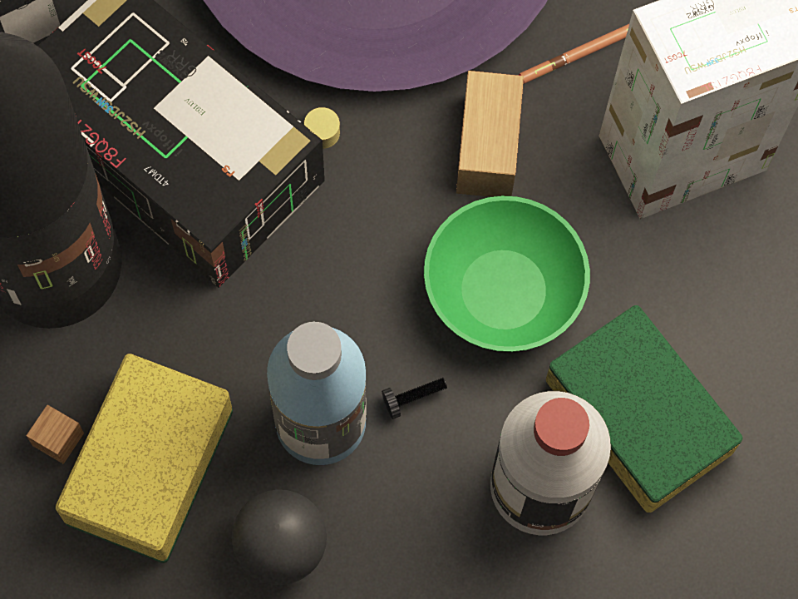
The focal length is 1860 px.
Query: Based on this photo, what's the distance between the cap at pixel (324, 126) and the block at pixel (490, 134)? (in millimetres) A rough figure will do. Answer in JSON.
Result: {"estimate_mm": 111}
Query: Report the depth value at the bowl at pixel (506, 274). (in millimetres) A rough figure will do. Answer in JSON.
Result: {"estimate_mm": 1202}
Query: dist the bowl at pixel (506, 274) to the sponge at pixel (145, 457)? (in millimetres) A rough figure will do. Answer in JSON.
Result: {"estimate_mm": 261}
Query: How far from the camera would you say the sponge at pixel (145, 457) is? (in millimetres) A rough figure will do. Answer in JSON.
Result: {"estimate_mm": 1120}
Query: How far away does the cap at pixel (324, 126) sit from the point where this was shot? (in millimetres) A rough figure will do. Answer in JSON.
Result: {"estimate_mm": 1224}
